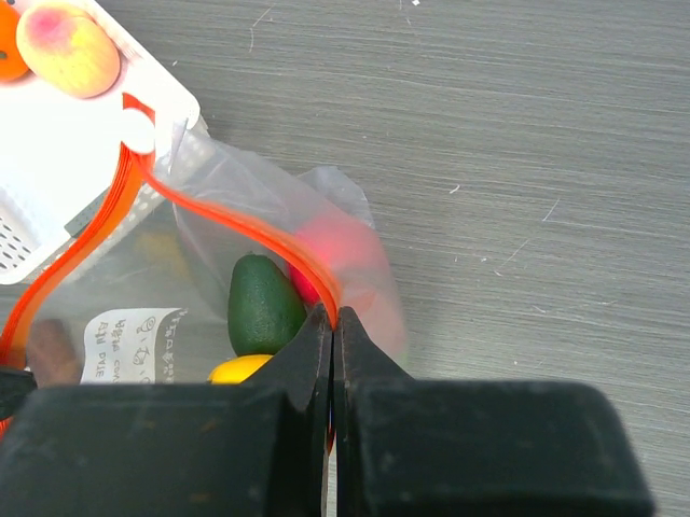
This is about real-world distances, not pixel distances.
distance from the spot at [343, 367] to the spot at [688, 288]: 0.43 m.
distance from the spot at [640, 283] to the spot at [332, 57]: 0.37 m.
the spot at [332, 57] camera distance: 0.44 m.
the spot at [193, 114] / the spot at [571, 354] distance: 0.39 m.
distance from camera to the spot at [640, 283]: 0.39 m.
